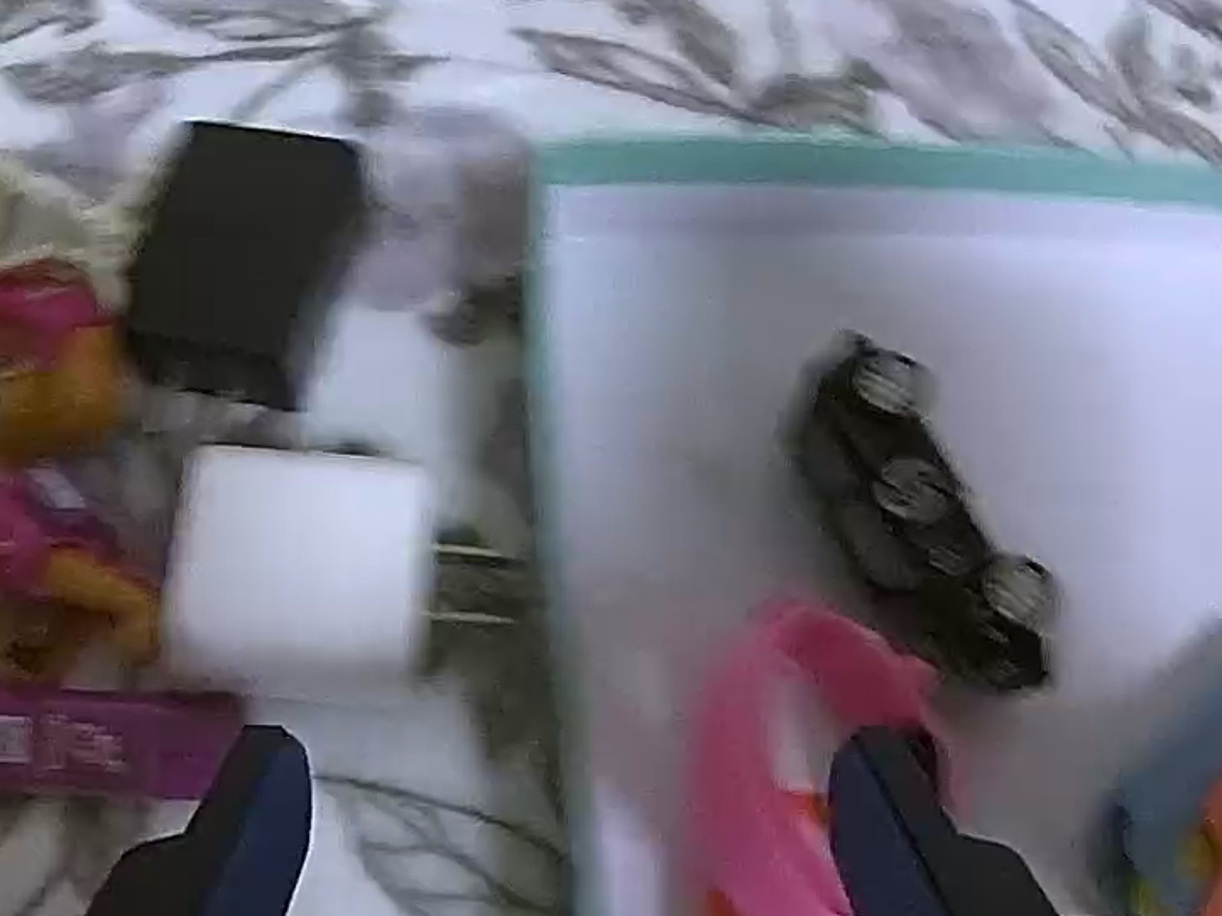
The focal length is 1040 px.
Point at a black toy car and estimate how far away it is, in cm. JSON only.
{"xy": [923, 496], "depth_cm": 17.2}
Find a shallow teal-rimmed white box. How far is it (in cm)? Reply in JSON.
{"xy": [906, 158], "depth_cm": 21.2}
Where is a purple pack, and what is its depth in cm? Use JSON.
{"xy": [44, 732], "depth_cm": 16.5}
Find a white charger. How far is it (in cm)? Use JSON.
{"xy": [306, 588], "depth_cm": 16.5}
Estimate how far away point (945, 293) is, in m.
0.23
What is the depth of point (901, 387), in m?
0.18
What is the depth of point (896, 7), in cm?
27.3
